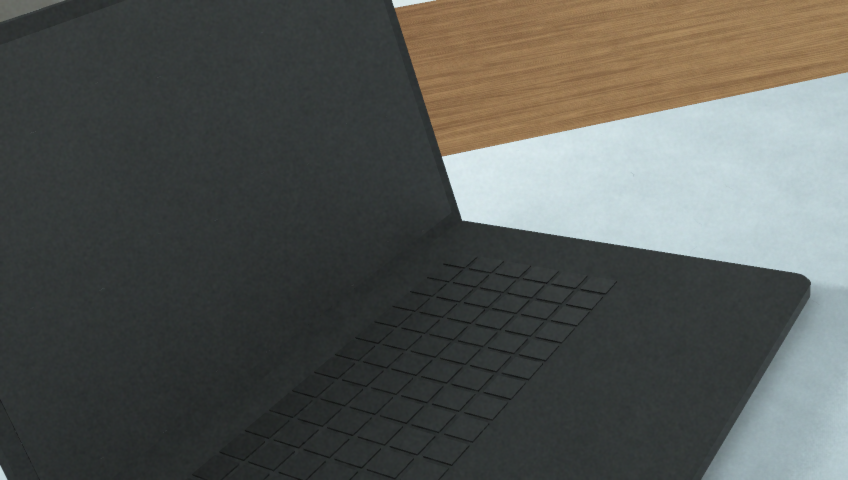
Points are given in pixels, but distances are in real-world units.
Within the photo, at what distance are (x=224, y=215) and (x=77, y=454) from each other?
5.72 inches

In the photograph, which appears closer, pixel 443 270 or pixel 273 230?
pixel 273 230

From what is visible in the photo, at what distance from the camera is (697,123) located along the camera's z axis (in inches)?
34.54

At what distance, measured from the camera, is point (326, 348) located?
60.5cm

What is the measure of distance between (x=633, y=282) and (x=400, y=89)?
194 mm

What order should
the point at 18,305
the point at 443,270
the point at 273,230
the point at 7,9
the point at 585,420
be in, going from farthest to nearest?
the point at 7,9
the point at 443,270
the point at 273,230
the point at 585,420
the point at 18,305

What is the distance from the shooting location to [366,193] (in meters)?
0.66

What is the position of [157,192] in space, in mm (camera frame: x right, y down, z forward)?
(-132, -24, 535)

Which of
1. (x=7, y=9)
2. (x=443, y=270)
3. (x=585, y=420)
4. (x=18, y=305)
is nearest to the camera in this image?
(x=18, y=305)

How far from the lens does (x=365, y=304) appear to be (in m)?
0.65

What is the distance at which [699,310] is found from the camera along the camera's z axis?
0.59 meters

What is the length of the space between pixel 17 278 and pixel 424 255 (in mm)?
285

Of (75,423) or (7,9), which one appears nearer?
(75,423)

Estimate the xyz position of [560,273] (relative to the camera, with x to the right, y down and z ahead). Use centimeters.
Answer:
(8.2, 2.0, 65.0)

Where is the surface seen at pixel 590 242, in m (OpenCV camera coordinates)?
(0.106, 0.002, 0.683)

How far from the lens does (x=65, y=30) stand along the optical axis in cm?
49.9

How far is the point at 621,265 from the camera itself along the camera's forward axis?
0.65 m

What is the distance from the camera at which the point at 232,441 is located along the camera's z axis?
533 millimetres

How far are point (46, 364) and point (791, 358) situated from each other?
1.212 feet

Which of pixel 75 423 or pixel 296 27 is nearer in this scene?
pixel 75 423

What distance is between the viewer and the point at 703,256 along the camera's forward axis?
0.67 metres

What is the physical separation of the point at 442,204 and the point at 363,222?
0.08 meters

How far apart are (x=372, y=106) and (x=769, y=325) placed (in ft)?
0.88
